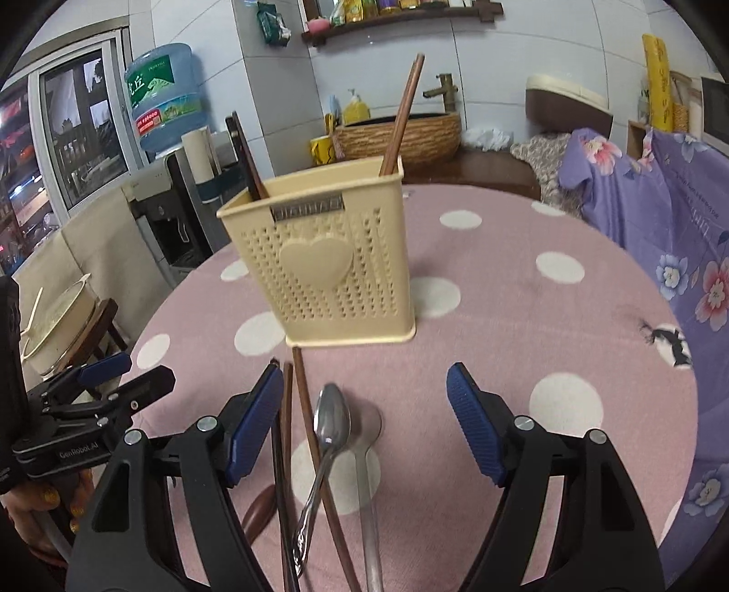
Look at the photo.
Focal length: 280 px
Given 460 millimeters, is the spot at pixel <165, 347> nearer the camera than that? yes
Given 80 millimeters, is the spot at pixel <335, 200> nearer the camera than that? no
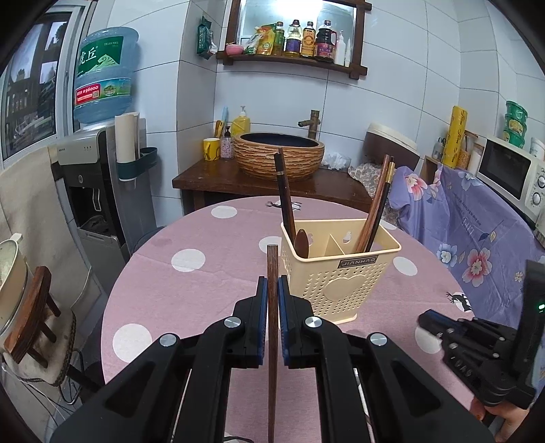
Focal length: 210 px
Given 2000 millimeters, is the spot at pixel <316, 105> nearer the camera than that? yes
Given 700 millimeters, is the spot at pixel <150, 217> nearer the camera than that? no
